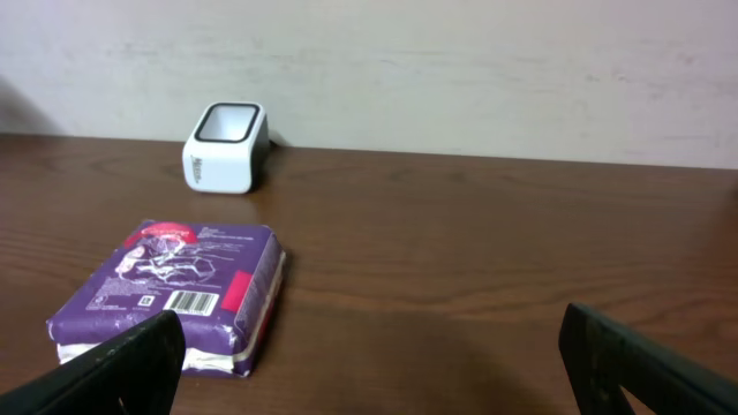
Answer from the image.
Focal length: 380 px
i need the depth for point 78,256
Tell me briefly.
About 375 mm.
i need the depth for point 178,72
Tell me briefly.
About 558 mm.
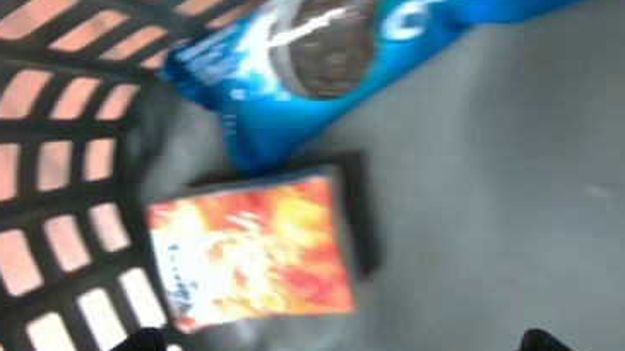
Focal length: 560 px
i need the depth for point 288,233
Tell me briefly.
About 203 mm.
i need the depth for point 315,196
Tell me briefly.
About 200 mm.
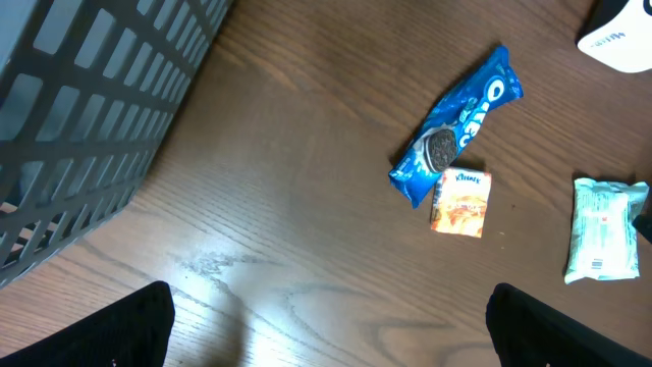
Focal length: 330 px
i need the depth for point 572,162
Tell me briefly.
About 404 mm.
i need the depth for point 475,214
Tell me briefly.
About 363 mm.
